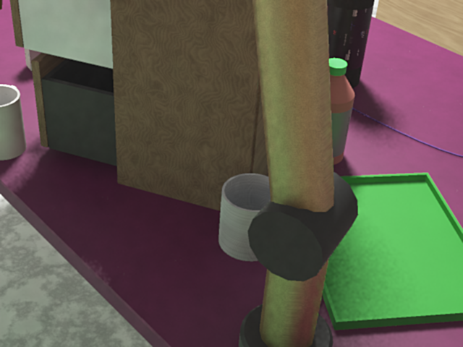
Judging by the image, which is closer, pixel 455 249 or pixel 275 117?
pixel 275 117

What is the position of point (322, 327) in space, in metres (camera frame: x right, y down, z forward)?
(0.101, 0.171, 0.793)

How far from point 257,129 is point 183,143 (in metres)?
0.107

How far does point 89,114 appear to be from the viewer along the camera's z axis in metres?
1.014

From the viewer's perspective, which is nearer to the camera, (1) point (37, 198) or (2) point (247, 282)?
(2) point (247, 282)

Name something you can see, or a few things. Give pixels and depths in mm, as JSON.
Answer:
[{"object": "mug", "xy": [11, 123], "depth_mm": 1041}]

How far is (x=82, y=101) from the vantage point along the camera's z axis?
3.299ft

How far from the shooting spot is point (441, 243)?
3.179 feet

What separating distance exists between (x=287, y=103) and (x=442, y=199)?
0.515m

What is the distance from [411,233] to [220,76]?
0.347m

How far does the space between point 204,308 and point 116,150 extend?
0.912ft

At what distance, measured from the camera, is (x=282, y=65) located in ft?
1.899

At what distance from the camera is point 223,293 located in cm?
87.4

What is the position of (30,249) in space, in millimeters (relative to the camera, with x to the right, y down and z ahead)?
(-629, 238, 2233)

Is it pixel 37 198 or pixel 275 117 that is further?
pixel 37 198

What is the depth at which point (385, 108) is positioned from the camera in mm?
1261

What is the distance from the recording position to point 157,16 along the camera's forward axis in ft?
2.835

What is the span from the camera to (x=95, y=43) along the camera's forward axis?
94.3 cm
